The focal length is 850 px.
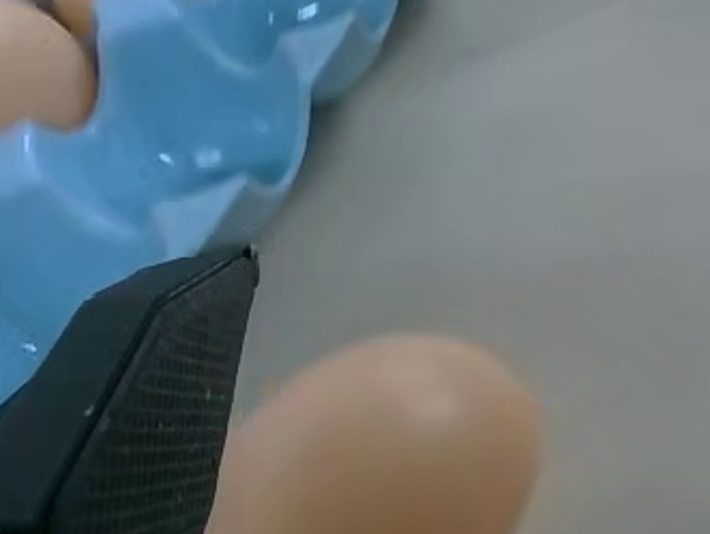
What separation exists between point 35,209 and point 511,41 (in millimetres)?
124

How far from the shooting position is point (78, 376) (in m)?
0.071

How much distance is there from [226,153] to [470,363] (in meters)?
0.087

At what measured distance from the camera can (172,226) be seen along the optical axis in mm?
147

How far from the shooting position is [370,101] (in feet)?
0.725

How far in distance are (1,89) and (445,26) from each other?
0.112 m

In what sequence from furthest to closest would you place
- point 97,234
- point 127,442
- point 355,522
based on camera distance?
point 97,234 > point 355,522 > point 127,442

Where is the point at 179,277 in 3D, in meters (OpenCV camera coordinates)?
(-0.017, 0.001, 0.088)

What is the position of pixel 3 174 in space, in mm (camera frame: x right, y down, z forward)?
(-62, -17, 162)

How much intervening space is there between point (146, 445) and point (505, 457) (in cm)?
6.0

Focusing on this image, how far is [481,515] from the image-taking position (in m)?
0.117

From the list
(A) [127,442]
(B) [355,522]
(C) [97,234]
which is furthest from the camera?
(C) [97,234]

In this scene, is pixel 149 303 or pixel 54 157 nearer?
pixel 149 303

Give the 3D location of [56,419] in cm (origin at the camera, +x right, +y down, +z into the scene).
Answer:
(-2.2, 1.1, 6.7)

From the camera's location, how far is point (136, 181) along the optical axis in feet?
0.605

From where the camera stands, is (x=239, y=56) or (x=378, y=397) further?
(x=239, y=56)

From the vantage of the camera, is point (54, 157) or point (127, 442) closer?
point (127, 442)

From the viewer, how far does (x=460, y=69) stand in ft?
0.719

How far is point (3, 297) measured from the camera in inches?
6.48

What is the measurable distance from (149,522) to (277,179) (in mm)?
105

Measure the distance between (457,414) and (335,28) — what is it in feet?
0.298

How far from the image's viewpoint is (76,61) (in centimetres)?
18.5

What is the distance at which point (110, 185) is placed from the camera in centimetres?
17.8
